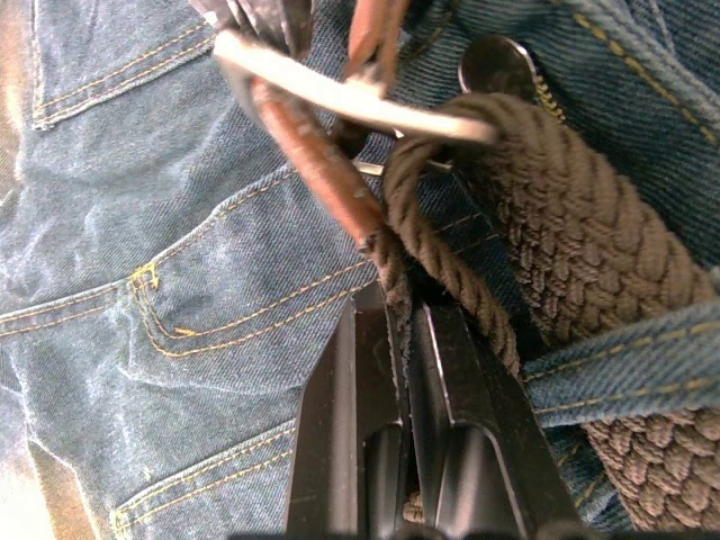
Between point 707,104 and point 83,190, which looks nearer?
point 707,104

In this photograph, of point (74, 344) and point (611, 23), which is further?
point (74, 344)

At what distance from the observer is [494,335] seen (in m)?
0.074

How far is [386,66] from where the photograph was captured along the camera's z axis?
0.215 ft

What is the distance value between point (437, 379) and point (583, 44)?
6.5cm

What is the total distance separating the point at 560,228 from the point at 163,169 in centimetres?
13.4

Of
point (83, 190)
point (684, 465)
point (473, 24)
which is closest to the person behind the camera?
point (684, 465)

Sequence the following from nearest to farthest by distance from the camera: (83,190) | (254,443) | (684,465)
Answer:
(684,465)
(254,443)
(83,190)

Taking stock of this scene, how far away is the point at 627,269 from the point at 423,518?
5.1 cm

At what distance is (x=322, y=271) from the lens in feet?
0.399

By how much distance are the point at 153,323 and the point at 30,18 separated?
6.14 inches

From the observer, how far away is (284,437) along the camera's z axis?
13.3cm

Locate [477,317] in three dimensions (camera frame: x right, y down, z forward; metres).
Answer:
(0.020, 0.009, 0.074)

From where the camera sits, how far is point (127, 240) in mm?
165

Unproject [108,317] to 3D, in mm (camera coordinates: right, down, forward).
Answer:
(-98, 21, 173)

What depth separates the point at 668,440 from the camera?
62 mm

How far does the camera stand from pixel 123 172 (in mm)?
167

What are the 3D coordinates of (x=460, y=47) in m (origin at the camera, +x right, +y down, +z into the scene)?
(0.023, -0.047, 0.094)

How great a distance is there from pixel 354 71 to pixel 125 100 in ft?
0.453

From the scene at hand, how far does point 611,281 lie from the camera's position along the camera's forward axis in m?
0.065

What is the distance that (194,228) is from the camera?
0.146 metres

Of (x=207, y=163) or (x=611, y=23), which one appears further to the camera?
(x=207, y=163)
